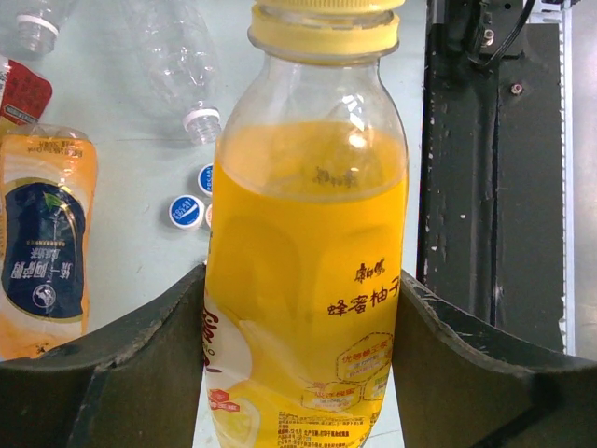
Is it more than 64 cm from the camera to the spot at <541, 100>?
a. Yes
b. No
b.

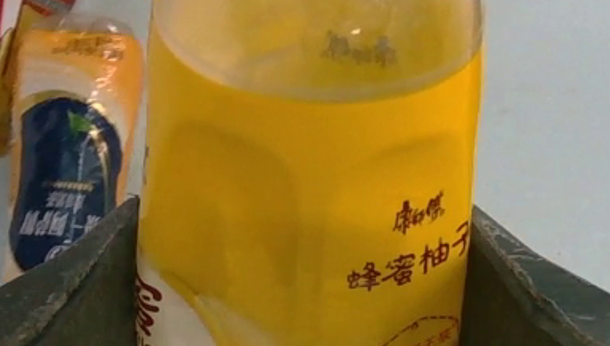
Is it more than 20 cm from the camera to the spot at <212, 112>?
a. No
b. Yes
a.

